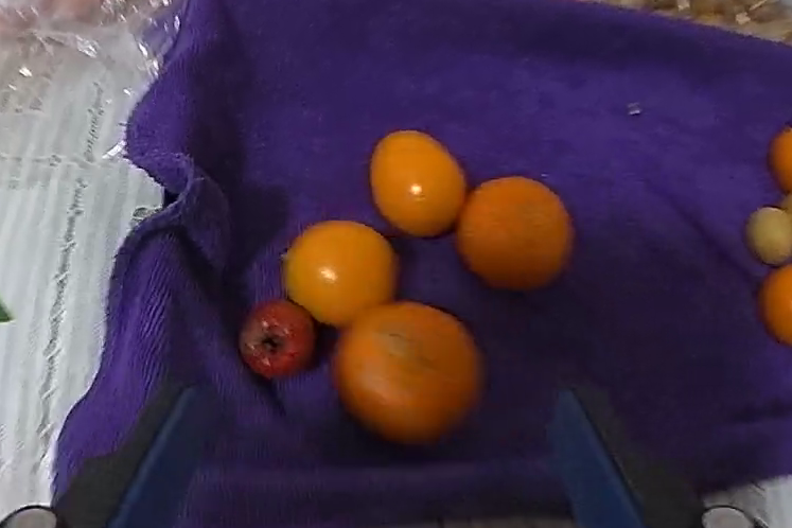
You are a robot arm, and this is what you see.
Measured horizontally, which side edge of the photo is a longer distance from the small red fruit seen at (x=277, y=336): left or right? right
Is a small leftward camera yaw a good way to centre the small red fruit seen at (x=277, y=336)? yes
